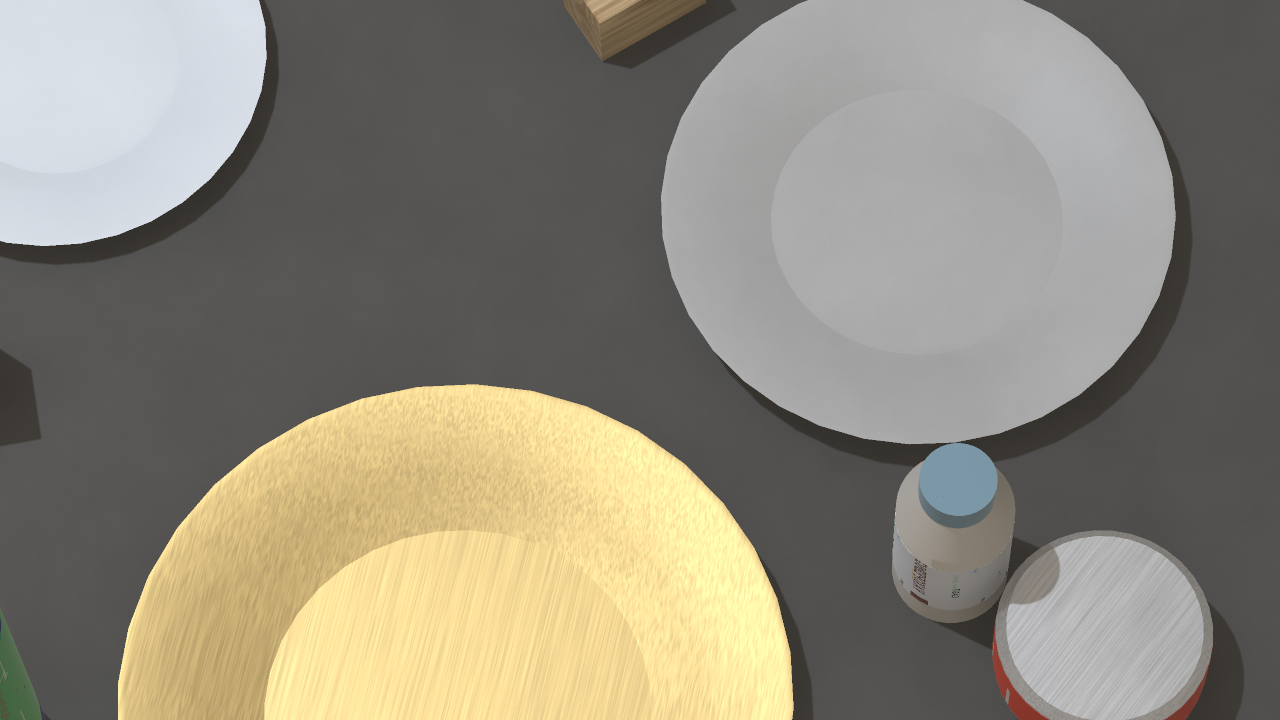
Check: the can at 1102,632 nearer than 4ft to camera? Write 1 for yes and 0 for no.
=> 0
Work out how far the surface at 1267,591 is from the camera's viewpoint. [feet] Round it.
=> 6ft
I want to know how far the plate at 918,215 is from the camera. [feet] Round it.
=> 7ft
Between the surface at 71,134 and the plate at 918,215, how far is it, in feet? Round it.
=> 1ft
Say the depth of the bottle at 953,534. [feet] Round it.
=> 6ft
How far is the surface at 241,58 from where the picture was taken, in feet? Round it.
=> 7ft
